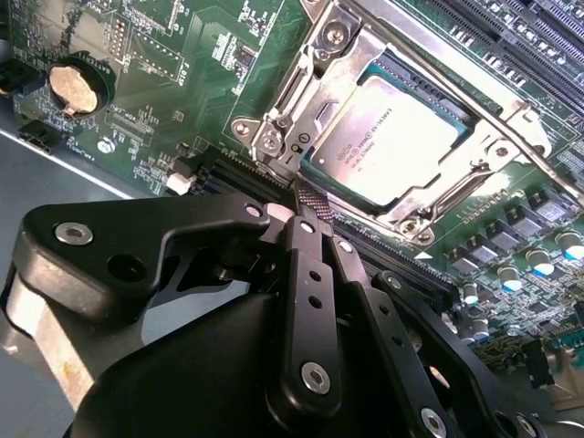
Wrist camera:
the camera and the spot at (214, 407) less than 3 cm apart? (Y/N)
N
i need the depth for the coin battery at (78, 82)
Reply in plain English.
Roughly 14 cm.
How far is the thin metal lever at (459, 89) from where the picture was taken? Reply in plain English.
The camera is 12 cm from the thin metal lever at (459, 89).
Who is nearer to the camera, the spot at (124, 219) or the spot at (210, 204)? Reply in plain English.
The spot at (124, 219) is nearer the lens.
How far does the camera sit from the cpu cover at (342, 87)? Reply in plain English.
The depth is 12 cm.
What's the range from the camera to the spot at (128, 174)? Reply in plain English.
Maybe 18 cm.
